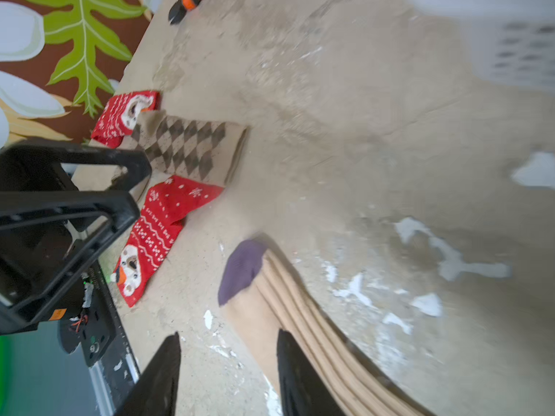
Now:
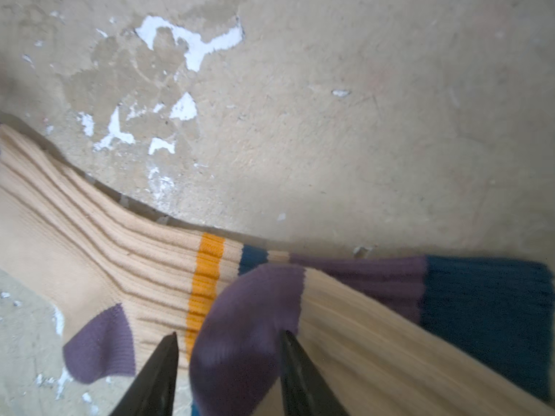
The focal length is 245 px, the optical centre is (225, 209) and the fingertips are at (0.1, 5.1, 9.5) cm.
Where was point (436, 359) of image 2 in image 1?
out of view
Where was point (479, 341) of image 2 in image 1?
out of view
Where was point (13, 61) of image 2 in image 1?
[279, 201]
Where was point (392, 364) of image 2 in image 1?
out of view
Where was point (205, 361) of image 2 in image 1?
out of view
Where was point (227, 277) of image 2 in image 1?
out of view
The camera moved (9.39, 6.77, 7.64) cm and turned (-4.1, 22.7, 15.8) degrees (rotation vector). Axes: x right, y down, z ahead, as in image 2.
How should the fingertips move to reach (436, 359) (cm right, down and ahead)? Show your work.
Match in image 1: out of view, so can't triangulate
Estimated depth ≈ 8.9 cm
Right of the camera ≈ 7.7 cm
Down from the camera ≈ 5.1 cm
From the fingertips = (right, down, depth) - fingertips = (7.7, 5.1, 8.9) - (0.1, 5.1, 9.5) = (7.6, 0.0, -0.6) cm
Between the fingers? no
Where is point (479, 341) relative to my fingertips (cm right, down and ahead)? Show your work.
Match in image 1: out of view, so can't triangulate
Estimated depth ≈ 9.3 cm
Right of the camera ≈ 9.7 cm
Down from the camera ≈ 4.7 cm
From the fingertips = (right, down, depth) - fingertips = (9.7, 4.7, 9.3) - (0.1, 5.1, 9.5) = (9.6, -0.4, -0.2) cm
Between the fingers? no
